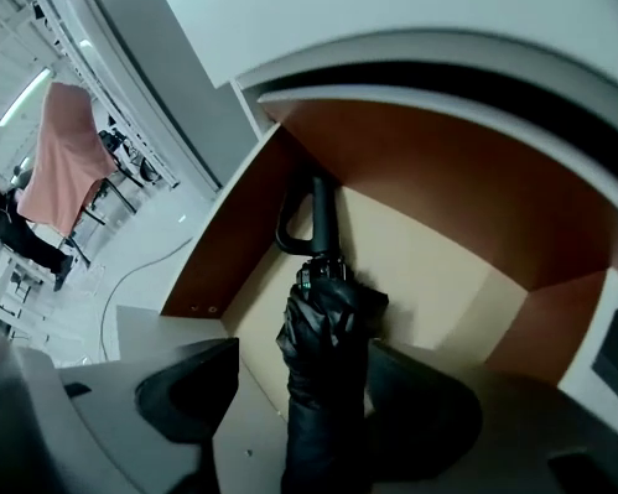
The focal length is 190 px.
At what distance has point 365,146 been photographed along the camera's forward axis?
0.125 metres

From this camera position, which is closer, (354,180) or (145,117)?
(354,180)

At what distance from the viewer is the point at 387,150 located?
0.113m

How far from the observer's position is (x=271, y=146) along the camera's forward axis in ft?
0.604

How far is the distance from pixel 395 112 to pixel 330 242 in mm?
125

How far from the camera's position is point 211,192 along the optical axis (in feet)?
1.614

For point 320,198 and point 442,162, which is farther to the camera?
point 320,198

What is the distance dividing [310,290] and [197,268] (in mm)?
142

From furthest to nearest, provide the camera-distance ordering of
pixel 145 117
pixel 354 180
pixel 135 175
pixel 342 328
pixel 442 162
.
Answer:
pixel 135 175 > pixel 145 117 > pixel 354 180 > pixel 342 328 > pixel 442 162

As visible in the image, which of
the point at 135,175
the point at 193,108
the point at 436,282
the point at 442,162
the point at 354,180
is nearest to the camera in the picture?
the point at 442,162

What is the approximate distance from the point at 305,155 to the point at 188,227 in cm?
53.2

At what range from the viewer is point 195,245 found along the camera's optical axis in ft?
0.614

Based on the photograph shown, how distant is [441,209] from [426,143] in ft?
0.227

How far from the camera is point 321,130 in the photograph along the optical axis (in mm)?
141

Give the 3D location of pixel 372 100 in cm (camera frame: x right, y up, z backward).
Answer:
(3.3, 7.5, -8.0)

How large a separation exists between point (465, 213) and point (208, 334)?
30.7cm

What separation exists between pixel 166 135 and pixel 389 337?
0.570m

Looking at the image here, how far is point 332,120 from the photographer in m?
0.118

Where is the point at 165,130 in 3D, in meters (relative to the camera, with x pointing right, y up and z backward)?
(-0.333, 0.276, -0.330)

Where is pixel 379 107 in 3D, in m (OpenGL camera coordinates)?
(0.037, 0.072, -0.081)

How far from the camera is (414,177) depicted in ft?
0.394

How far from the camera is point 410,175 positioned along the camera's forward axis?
121 mm

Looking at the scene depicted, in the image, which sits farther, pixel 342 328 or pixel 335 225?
pixel 335 225
